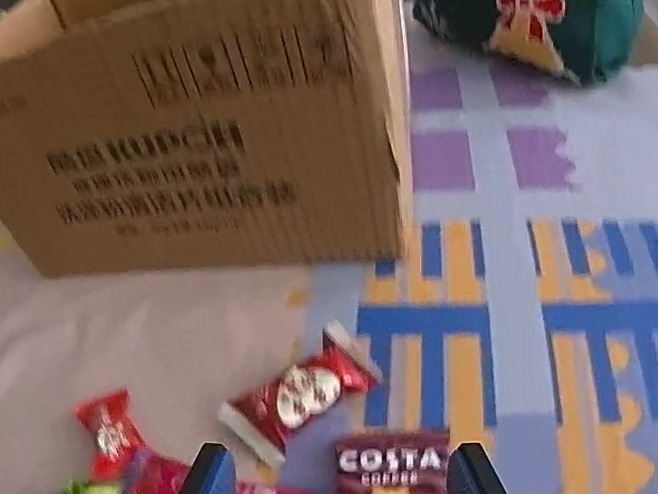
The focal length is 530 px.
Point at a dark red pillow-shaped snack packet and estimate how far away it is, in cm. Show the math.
Position in the image: (264, 417)
Edges: (244, 441), (357, 346)
Apparent size = √((357 − 244)² + (441 − 346)²) = 148 px
Physical size ≈ 6.2 cm
Depth = focal length × physical size / apparent size = 530 × 6.2 / 148 = 22.2 cm
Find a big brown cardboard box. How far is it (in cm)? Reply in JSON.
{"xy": [203, 97], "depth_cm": 18.5}
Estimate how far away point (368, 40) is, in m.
0.163
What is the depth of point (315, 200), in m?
0.228
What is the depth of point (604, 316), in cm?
22.4
